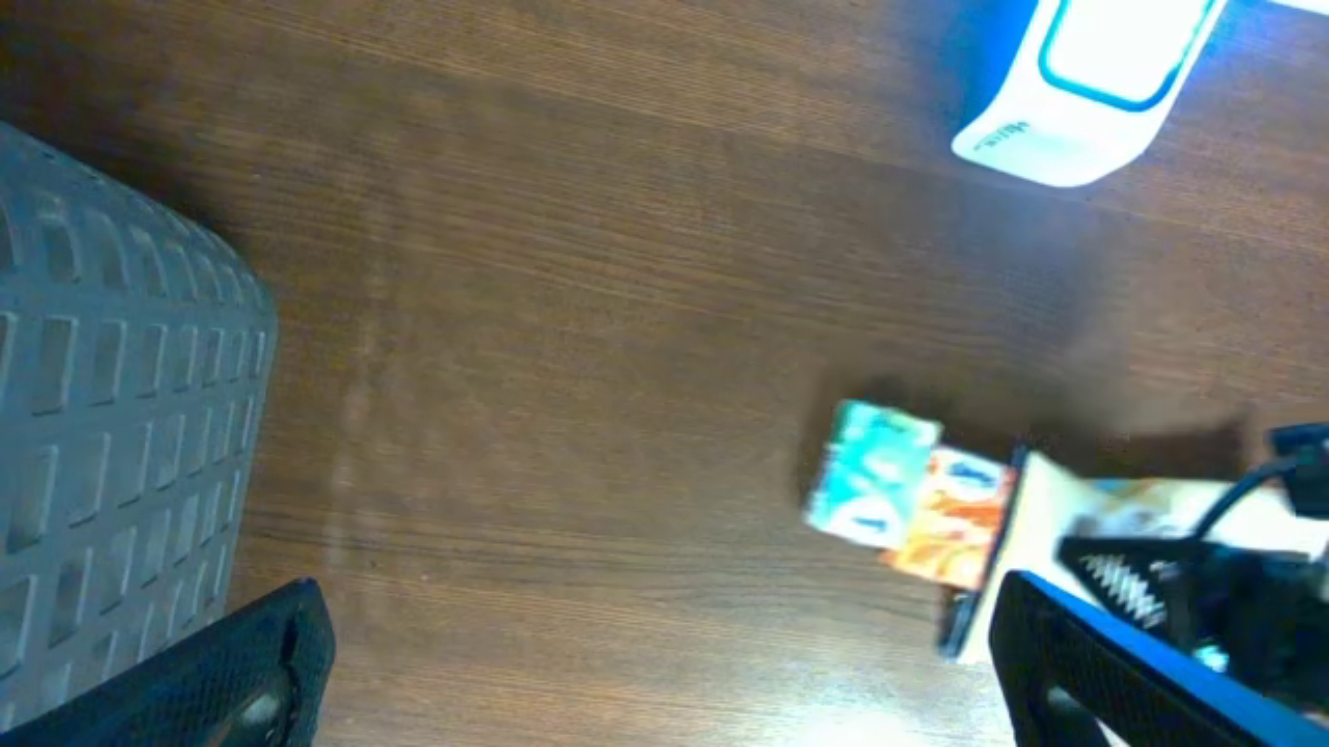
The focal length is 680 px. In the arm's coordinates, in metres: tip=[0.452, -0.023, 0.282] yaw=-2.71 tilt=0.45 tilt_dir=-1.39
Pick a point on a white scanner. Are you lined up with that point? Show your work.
White scanner: pixel (1091, 84)
Going straight down, the gripper lands at: (604, 424)
Error right in the image ≈ 0.240 m
Error up in the image ≈ 0.179 m
Image right, in the arm's axes = (cos(yaw), sin(yaw)) = (cos(-2.71), sin(-2.71)) = (-0.908, -0.418)
Image up, in the arm's axes = (-sin(yaw), cos(yaw)) = (0.418, -0.908)
Move = error right × image right + error up × image up = 0.240 × (-0.908, -0.418) + 0.179 × (0.418, -0.908) = (-0.143, -0.263) m
Goal = tip + move = (0.452, -0.023) + (-0.143, -0.263) = (0.309, -0.286) m
Length of the move = √((-0.143)² + (-0.263)²) = 0.299 m
Lined up (within 0.02 m)? 0.299 ≥ 0.02, so no
